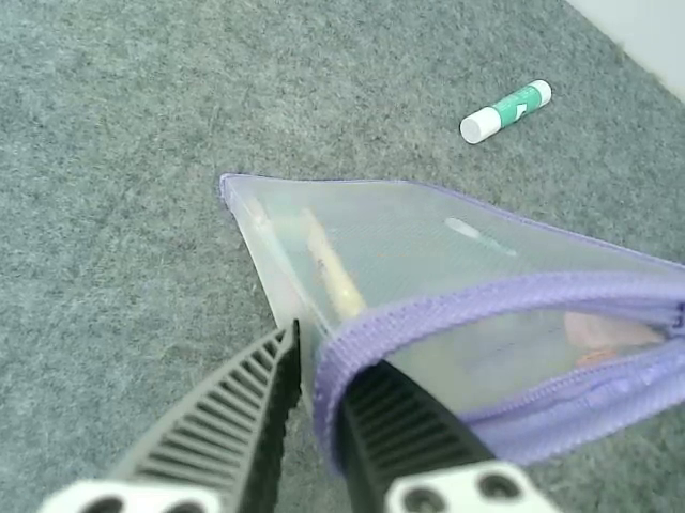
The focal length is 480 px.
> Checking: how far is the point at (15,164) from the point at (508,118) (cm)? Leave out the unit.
32.5
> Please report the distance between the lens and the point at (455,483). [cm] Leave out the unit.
7.6
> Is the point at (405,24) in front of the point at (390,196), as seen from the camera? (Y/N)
N
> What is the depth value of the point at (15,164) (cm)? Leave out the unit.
25.4
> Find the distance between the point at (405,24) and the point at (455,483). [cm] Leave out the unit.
36.2
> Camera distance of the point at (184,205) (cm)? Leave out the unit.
28.2
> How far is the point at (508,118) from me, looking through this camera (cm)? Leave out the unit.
37.0
